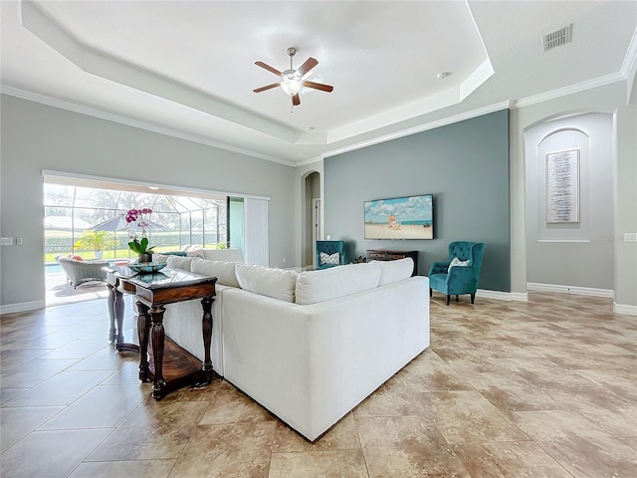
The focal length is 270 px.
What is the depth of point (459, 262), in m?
4.367
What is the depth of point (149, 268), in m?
2.238
